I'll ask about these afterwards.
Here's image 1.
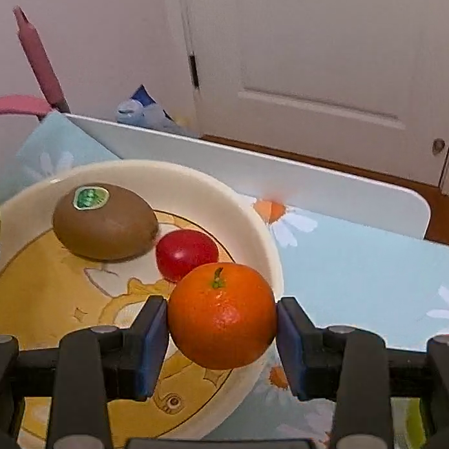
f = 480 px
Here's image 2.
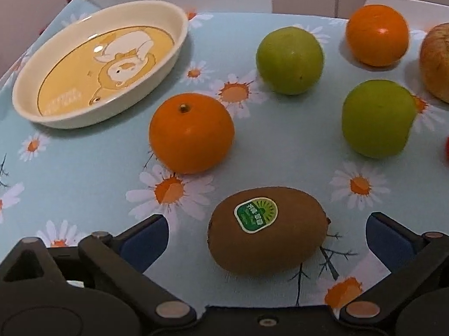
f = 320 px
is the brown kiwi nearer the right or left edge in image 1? Left.
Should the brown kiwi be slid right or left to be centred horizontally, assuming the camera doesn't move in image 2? Left.
